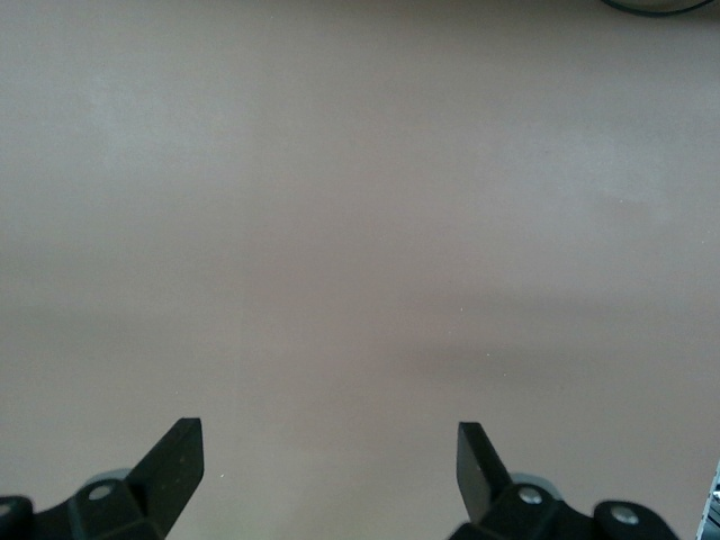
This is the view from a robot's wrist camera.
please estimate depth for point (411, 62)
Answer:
21.5in
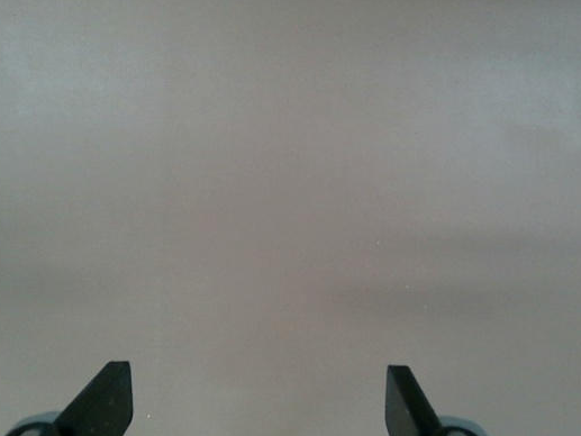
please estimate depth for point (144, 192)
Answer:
23.0in
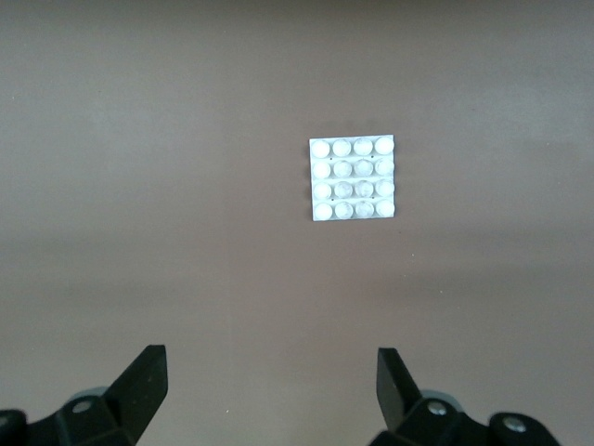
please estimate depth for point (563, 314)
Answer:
23.3in
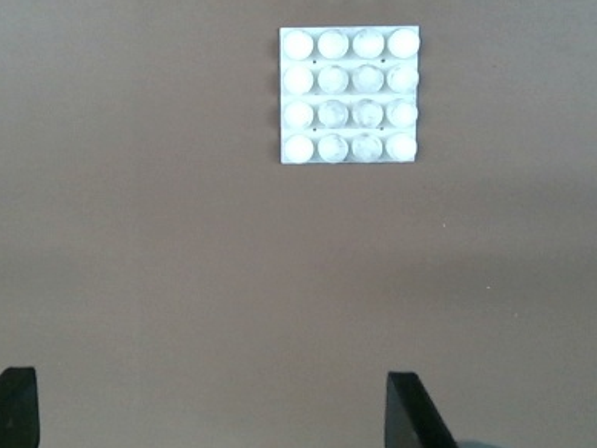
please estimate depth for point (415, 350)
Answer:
24.7in
